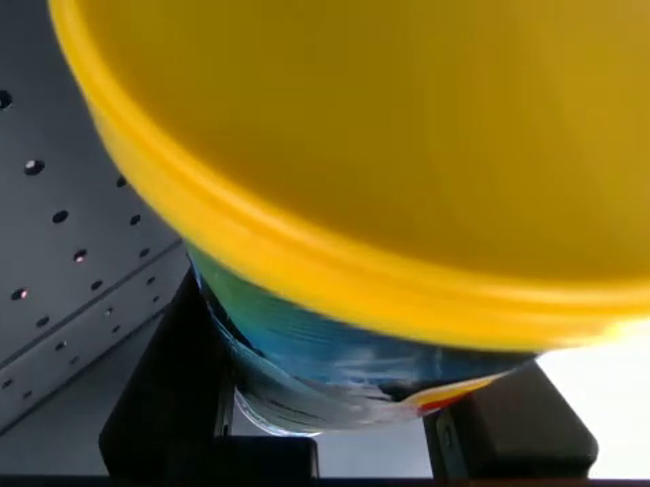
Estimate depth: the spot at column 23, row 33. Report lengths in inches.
3.8
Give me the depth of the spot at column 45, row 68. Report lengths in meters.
0.106
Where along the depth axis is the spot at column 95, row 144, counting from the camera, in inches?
5.3
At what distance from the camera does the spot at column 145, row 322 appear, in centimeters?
24.1
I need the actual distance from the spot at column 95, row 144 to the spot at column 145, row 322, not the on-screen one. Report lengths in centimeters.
13.4
